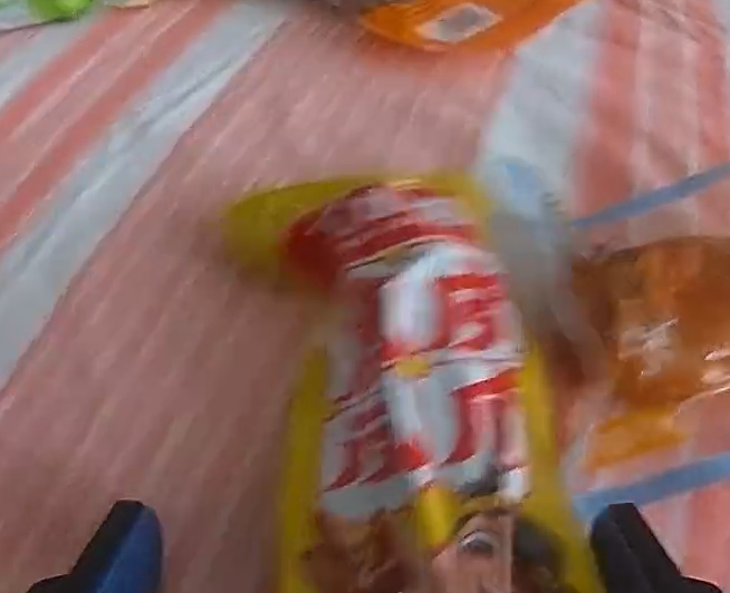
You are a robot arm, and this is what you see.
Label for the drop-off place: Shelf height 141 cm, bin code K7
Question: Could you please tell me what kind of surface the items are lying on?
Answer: They are lying on a striped cloth in pinkish red and white.

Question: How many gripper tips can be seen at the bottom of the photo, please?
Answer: Two gripper tips.

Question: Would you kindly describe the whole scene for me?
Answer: A yellow, red and white pack lies in the middle of a striped pink and white cloth, looking blurred as if the camera were moving. To its right is a brownish-orange package with blue strips near it, and parts of an orange item and a green item show along the top edge. Two dark gripper tips reach in from the bottom.

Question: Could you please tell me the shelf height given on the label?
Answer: The shelf height on the label is 141 cm.

Question: Please determine whether the spot at pixel (717,474) is closer to the camera than the long yellow snack pack at (431,554).
Answer: Nope

